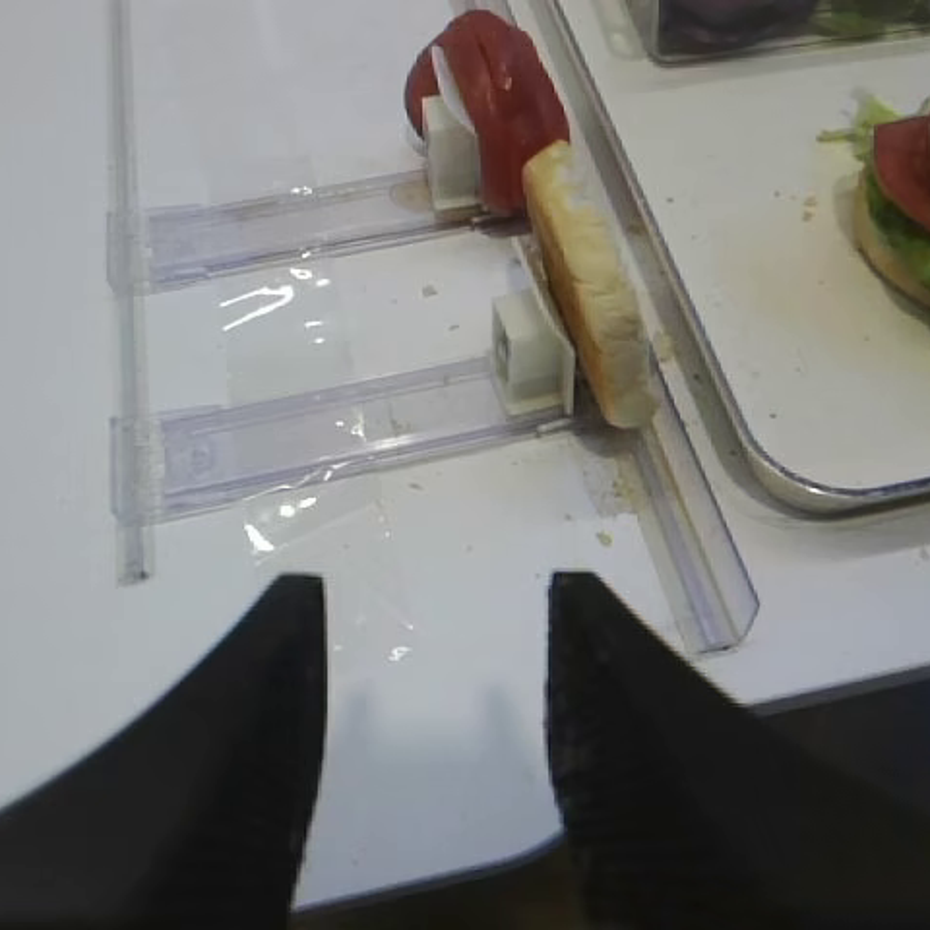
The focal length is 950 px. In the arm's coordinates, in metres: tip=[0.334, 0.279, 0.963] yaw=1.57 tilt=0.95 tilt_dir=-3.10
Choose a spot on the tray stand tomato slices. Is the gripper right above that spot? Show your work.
Tray stand tomato slices: at (487, 88)
Where the gripper would land: (468, 850)
Gap right in the picture ≈ 0.016 m
Gap up in the picture ≈ 0.237 m
Picture right, in the arm's axes = (cos(yaw), sin(yaw)) = (cos(1.57), sin(1.57)) = (0.001, 1.000)
Picture up, in the arm's axes = (-sin(yaw), cos(yaw)) = (-1.000, 0.001)
Move = gap right × picture right + gap up × picture up = 0.016 × (0.001, 1.000) + 0.237 × (-1.000, 0.001) = (-0.237, 0.016) m
New position = tip + move = (0.334, 0.279) + (-0.237, 0.016) = (0.097, 0.295) m
Length of the move = √((-0.237)² + 0.016²) = 0.238 m
Lined up (within 0.02 m)? 0.238 ≥ 0.02, so no
